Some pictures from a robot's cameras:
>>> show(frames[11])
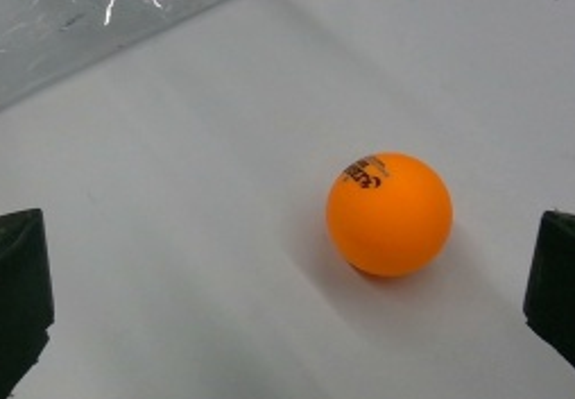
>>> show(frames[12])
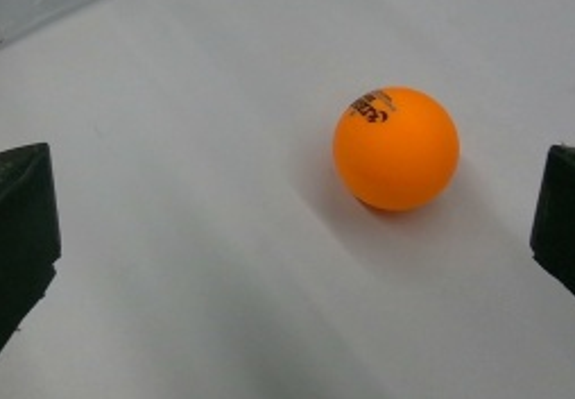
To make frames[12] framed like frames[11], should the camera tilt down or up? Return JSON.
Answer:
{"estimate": "up"}
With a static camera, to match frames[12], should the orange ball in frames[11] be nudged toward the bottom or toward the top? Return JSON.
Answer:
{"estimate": "toward the top"}
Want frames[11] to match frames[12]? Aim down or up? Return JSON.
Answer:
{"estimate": "down"}
